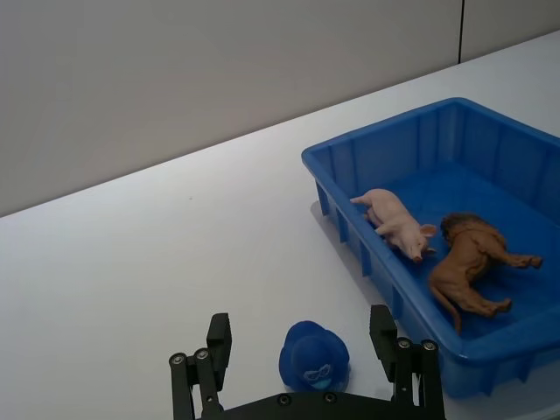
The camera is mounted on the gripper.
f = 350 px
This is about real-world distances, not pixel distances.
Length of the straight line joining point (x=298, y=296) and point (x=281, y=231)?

about 8.2 centimetres

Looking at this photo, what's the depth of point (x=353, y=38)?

about 52.2 centimetres

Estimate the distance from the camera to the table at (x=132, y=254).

about 36.1 centimetres

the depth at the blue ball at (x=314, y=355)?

about 20.4 centimetres

